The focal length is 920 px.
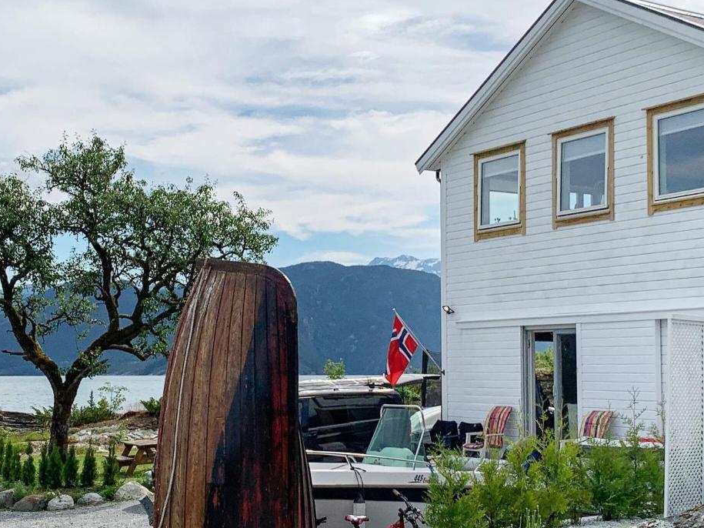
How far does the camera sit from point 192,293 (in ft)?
24.5

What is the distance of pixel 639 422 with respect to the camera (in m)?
13.6

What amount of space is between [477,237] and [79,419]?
1668 centimetres

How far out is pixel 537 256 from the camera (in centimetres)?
1543

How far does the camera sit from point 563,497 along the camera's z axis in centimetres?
766

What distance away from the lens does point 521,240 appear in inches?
621

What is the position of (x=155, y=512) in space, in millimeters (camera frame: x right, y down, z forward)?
(-1553, 1956, 7236)

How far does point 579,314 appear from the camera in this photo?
14626 millimetres

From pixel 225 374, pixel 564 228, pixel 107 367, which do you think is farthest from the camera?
pixel 107 367

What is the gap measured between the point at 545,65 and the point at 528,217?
263cm

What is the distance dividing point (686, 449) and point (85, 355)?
1239cm

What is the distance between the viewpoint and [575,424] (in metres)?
14.7

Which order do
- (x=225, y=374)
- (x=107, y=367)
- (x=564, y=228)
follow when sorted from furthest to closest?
(x=107, y=367) > (x=564, y=228) > (x=225, y=374)

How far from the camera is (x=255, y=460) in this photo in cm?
712

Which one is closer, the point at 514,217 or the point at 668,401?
the point at 668,401

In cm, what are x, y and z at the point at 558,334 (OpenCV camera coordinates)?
(340, 116, 1517)

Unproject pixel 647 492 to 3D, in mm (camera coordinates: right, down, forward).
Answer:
(2684, 2073, 8396)

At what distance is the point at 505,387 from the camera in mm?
15841

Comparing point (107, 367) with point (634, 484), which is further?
point (107, 367)

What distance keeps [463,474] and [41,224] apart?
12.5 meters

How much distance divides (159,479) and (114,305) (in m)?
12.3

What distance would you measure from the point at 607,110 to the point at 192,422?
9852 millimetres

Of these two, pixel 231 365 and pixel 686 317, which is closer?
pixel 231 365
